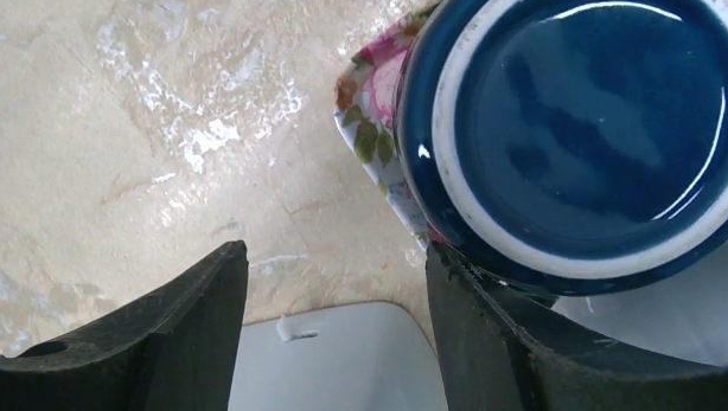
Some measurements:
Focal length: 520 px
The point at x=649, y=43 from the point at x=230, y=102, distance?
1: 0.284 meters 2: 0.089 meters 3: 0.159 meters
3
If I'm looking through this camera, how far away is the point at x=182, y=315?
1: 0.088 meters 2: 0.261 meters 3: 0.448 meters 4: 0.152 meters
1
What's the distance to the point at x=250, y=344 from the camera position?
1: 0.090 meters 2: 0.238 meters 3: 0.385 meters 4: 0.147 meters
2
